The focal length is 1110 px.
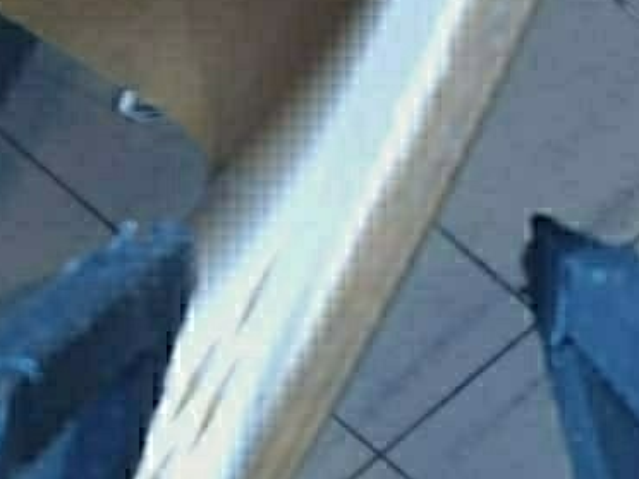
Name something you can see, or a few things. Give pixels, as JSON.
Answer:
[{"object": "backrest", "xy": [363, 139]}]

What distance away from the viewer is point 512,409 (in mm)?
1085

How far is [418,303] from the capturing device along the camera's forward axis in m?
1.060

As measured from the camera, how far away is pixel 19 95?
1107mm

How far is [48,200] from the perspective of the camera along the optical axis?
116.6cm

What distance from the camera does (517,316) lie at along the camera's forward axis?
1.028 m

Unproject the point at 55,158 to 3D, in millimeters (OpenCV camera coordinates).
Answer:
(-265, -82, 1133)

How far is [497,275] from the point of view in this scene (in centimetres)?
101.4

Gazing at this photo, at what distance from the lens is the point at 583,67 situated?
881 mm

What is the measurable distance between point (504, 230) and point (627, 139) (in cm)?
14.5

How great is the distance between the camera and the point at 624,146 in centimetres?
90.3

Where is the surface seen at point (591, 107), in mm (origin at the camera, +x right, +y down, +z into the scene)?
(223, -109, 895)
